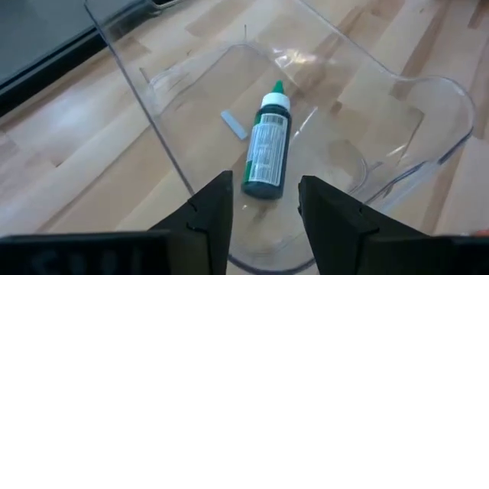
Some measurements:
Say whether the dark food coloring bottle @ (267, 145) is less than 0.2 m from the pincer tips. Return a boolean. True
